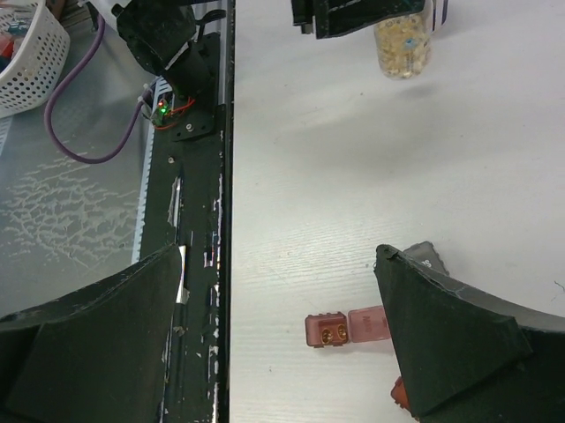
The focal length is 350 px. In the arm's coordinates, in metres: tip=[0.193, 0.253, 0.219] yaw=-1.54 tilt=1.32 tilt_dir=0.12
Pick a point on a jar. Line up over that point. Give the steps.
Jar: at (403, 37)
Spot straight below the gripper: (346, 313)
Gap right in the image ≈ 0.081 m
Gap up in the image ≈ 0.214 m
Image right, in the arm's axes = (cos(yaw), sin(yaw)) = (cos(-1.54), sin(-1.54)) = (0.031, -1.000)
Image up, in the arm's axes = (-sin(yaw), cos(yaw)) = (1.000, 0.031)
Move = gap right × image right + gap up × image up = 0.081 × (0.031, -1.000) + 0.214 × (1.000, 0.031) = (0.217, -0.074) m
New position = tip + move = (0.193, 0.253) + (0.217, -0.074) = (0.410, 0.179) m
Distance to move = √(0.217² + (-0.074)²) = 0.229 m
Already lined up (within 0.02 m)? 0.229 ≥ 0.02, so no
